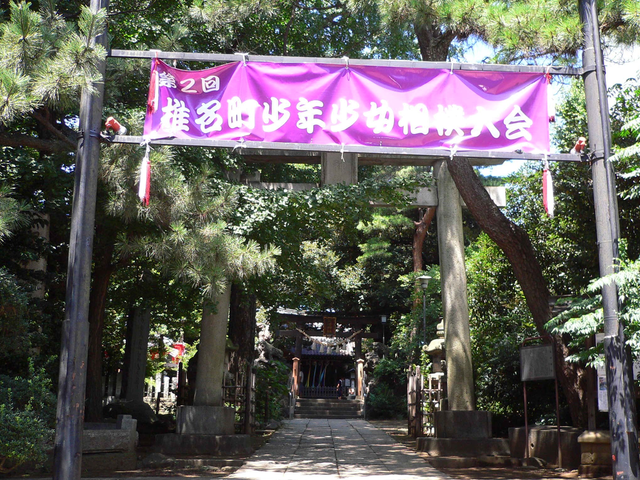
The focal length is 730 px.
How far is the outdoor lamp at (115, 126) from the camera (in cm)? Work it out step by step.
Edge pixels: (104, 123), (126, 130)
Physical span ≈ 19.3 cm
Apparent span = √((126 - 104)² + (130 - 123)²) = 23 px
Depth = focal length × physical span / apparent span = 730 × 19.3 / 23 = 612.6 cm
